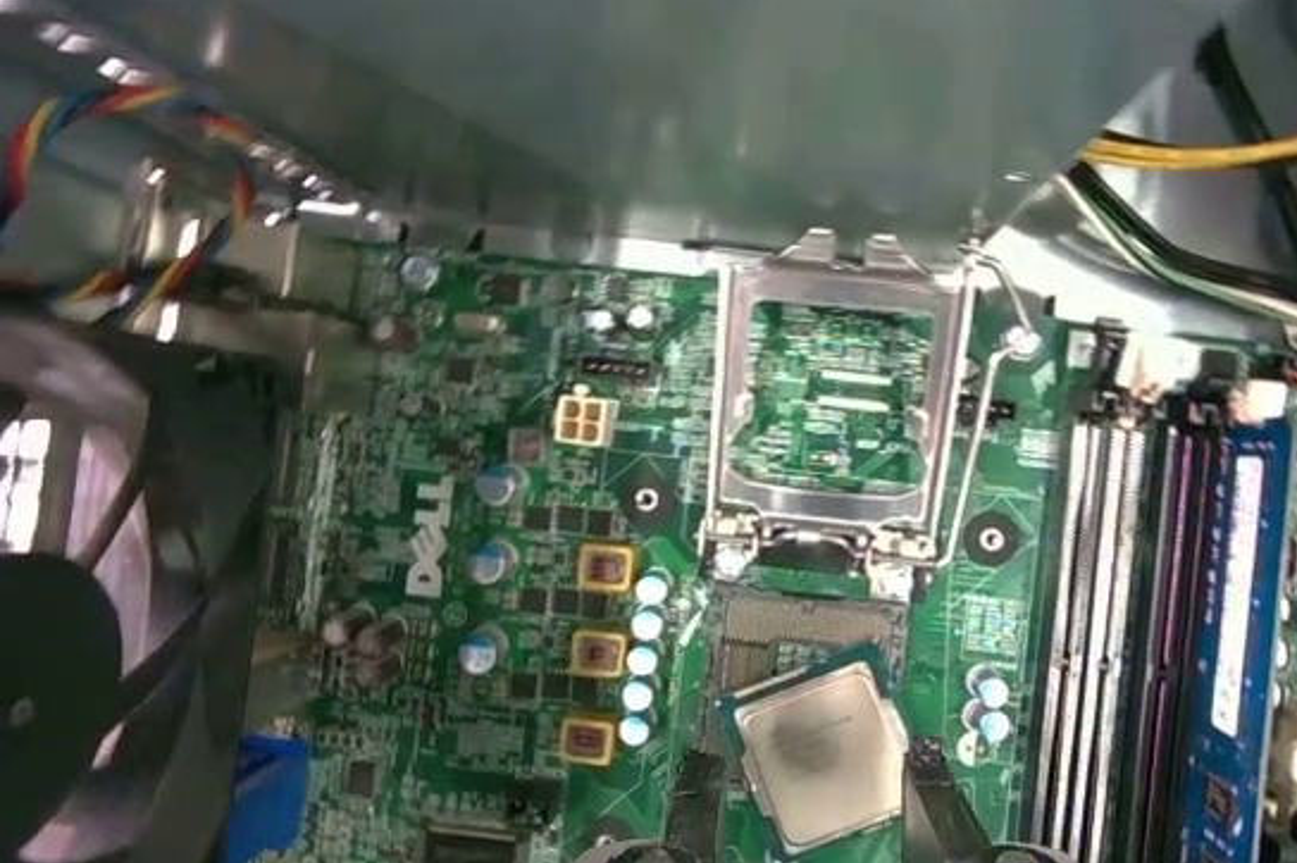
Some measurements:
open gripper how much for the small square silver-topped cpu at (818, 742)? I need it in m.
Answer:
0.034
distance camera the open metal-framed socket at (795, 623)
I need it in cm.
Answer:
20.3
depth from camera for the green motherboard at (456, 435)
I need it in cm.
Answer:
20.7
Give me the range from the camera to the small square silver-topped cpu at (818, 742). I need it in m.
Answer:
0.197
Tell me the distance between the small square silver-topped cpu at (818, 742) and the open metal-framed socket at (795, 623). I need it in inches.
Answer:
1.0
